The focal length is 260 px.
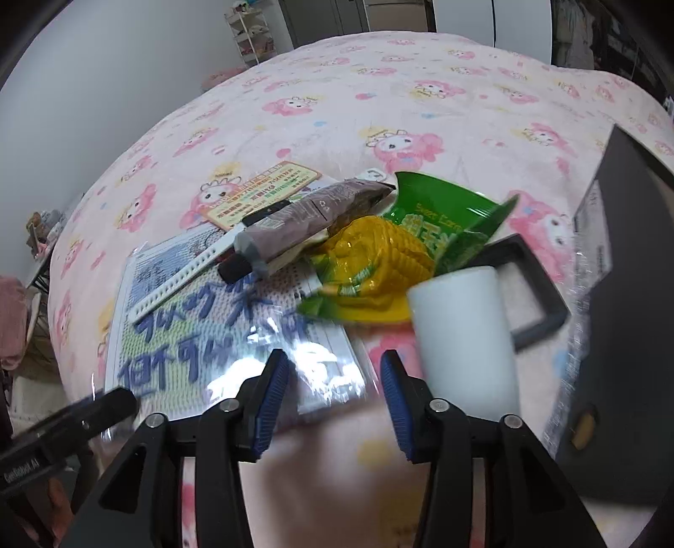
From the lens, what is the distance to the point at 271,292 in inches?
5.92

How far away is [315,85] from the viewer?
1.239 feet

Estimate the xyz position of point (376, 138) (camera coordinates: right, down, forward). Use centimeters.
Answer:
(4.6, -15.8, 24.1)

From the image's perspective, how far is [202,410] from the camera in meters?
0.11

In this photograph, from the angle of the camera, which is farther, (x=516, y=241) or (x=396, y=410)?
(x=516, y=241)

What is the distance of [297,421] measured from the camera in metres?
0.12

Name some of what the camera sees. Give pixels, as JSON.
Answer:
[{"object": "box", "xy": [628, 337]}]

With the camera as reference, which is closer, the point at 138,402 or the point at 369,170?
the point at 138,402

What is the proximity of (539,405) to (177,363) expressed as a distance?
0.21 meters

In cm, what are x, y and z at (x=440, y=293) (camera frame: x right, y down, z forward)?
(4.6, 0.2, 10.5)

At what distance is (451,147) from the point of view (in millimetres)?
214

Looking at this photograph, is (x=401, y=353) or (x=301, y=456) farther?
(x=401, y=353)

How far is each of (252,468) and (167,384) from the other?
0.07 metres

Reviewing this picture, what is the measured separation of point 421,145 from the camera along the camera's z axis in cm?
22.3

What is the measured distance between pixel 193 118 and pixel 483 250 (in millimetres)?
620

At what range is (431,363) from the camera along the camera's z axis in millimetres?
100

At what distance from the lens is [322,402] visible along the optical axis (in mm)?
117

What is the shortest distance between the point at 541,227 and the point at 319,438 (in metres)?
0.21
